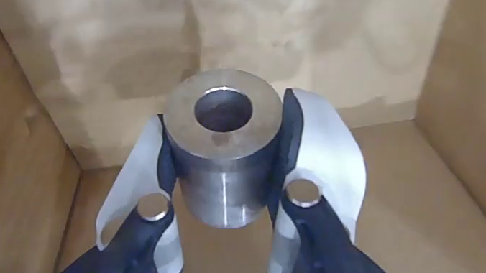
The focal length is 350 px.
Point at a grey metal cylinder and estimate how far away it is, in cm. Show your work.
Pixel: (221, 117)
Endpoints: (203, 221), (231, 69)
Span in the image = sqrt((231 - 203)^2 + (221 - 69)^2) = 155 px
Actual span ≈ 5.2 cm
Depth = focal length * actual span / span in the image = 350 * 5.2 / 155 = 11.7 cm
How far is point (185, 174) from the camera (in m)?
0.111
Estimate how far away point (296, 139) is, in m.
0.101
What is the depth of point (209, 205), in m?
0.115
